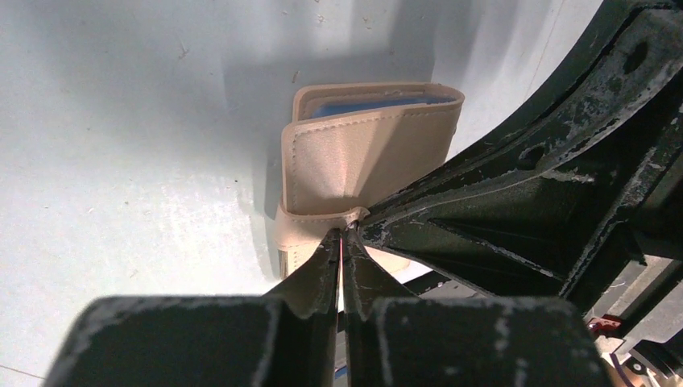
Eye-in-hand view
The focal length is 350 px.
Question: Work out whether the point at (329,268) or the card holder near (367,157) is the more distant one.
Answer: card holder near (367,157)

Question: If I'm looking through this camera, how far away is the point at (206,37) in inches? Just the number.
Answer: 3.9

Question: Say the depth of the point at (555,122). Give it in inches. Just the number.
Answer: 3.9

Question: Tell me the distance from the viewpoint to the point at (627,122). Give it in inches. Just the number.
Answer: 3.4

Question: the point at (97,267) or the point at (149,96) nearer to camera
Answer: point at (149,96)

